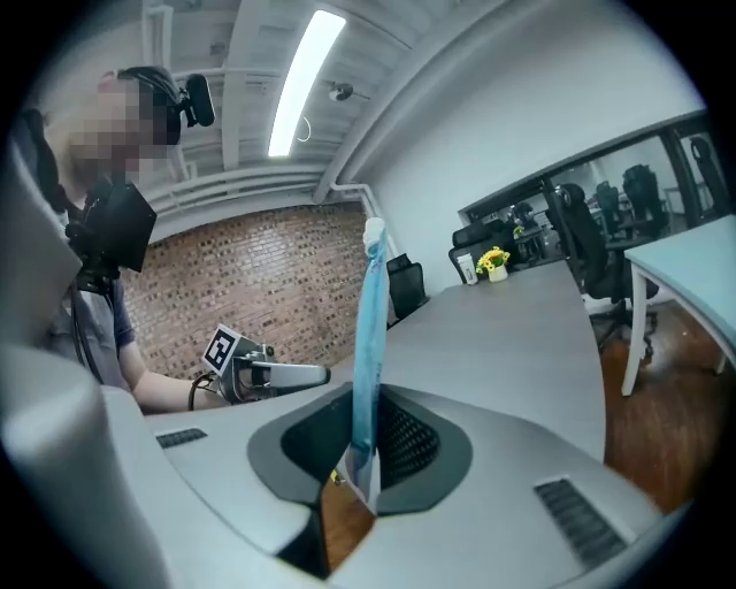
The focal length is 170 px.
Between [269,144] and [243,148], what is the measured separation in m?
0.743

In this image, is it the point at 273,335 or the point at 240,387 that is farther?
the point at 273,335

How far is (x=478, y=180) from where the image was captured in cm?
131.9

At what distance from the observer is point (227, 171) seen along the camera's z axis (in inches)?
47.52

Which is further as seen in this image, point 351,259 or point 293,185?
point 351,259

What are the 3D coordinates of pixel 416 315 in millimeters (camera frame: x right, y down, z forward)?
(273, 126, 906)

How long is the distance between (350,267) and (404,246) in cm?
79.4

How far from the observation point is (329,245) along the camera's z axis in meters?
2.247

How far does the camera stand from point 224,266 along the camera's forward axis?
4.952 feet

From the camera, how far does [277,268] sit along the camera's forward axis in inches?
71.92

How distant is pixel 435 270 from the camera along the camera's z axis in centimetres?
207.6

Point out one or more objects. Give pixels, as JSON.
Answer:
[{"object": "pouch", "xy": [372, 322]}]

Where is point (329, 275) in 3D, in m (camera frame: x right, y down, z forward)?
(-0.463, -0.213, 2.165)

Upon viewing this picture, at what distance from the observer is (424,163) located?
1.639m

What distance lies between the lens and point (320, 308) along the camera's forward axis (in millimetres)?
2017

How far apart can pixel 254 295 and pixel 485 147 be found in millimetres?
2716

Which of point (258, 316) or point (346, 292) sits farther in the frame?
point (346, 292)

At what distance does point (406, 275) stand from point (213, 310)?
2.054 metres
